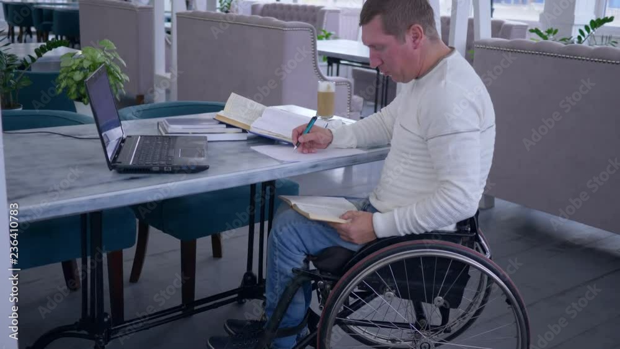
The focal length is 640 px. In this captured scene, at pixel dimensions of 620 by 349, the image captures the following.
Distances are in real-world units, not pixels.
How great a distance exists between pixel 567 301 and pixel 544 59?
3.86 ft

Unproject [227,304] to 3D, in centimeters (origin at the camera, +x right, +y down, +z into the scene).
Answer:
(-27, 42, 207)

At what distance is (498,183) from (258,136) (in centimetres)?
184

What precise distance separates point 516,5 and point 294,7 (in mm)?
3126

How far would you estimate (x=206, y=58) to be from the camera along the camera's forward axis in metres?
4.53

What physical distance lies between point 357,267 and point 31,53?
3265mm

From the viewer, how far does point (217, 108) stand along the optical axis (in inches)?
98.5

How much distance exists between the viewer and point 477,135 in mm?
1378

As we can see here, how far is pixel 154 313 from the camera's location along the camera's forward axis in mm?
1828

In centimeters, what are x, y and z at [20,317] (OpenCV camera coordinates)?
(-96, 48, 211)

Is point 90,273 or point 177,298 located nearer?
point 90,273

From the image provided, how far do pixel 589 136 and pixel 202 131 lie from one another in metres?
1.88

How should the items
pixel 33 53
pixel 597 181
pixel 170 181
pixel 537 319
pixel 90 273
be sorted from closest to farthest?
pixel 170 181 < pixel 90 273 < pixel 537 319 < pixel 597 181 < pixel 33 53

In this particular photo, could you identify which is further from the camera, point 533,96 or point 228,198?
point 533,96

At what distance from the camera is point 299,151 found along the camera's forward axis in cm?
170

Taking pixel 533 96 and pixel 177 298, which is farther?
pixel 533 96

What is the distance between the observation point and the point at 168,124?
183 centimetres

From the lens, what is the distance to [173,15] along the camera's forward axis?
5094 mm

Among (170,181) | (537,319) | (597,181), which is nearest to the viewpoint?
(170,181)

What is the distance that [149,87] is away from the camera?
227 inches

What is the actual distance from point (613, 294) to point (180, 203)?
5.66 feet

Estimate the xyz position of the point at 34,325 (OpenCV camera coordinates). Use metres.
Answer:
(-0.89, 0.49, 2.06)

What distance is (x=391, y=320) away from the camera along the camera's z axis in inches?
77.8
